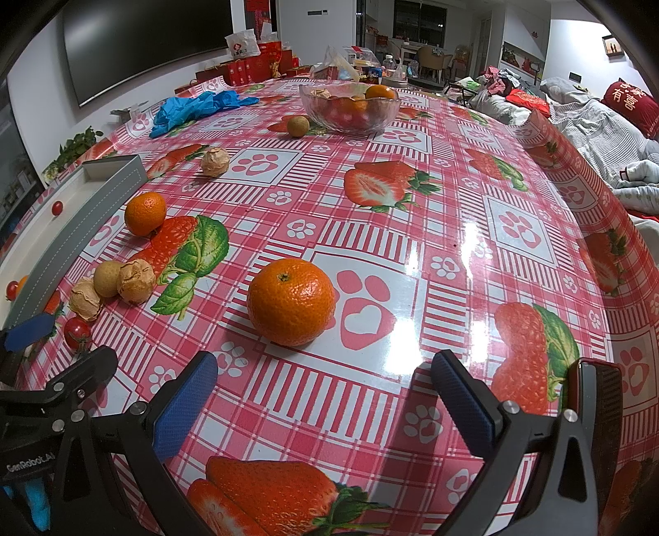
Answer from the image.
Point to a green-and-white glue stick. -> I don't see a green-and-white glue stick.
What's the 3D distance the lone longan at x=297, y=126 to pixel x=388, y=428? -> 11.1 inches
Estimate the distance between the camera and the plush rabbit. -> I can't find the plush rabbit in this picture.
